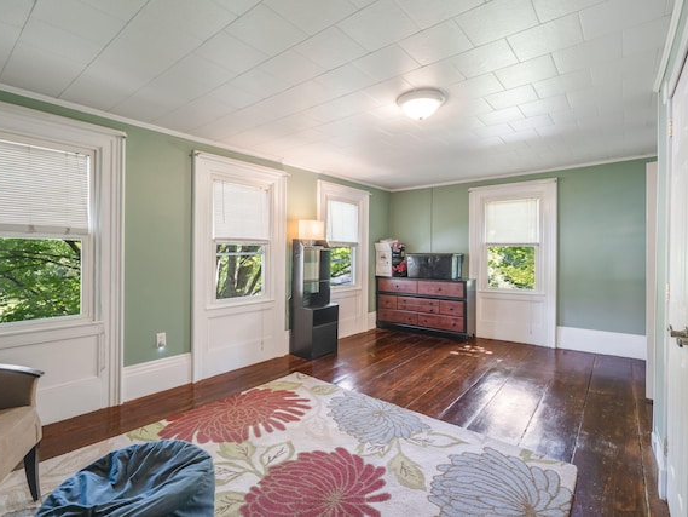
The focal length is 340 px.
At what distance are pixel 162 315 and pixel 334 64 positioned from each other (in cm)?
266

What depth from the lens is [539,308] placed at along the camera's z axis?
4.67 metres

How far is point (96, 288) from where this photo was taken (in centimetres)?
288

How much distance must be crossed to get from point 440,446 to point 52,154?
3559mm

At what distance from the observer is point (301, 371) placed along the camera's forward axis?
3.72 metres

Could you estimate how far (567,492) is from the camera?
1.82 m

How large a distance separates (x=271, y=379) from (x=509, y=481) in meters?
2.29

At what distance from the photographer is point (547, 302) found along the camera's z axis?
460 centimetres

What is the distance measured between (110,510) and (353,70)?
2354mm

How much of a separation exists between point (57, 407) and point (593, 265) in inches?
225

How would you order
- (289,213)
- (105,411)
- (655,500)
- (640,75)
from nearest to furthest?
(655,500)
(640,75)
(105,411)
(289,213)

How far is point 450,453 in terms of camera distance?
2.19m

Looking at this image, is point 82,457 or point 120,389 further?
point 120,389

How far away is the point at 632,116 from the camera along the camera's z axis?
9.26 feet

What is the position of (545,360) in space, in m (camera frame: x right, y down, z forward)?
(2.43, 1.22, 4.04)

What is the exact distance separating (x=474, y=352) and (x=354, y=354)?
1.55 metres

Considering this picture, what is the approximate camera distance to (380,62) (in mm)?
2031

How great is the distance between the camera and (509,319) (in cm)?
492

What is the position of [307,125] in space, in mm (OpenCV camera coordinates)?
(-323, -1194, 3077)

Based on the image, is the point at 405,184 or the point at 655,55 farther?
the point at 405,184

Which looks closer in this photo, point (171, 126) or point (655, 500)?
point (655, 500)

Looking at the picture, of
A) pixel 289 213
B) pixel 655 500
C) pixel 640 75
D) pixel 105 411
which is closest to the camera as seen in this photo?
pixel 655 500

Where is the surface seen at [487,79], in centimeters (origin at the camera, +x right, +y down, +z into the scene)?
(94, -117, 221)
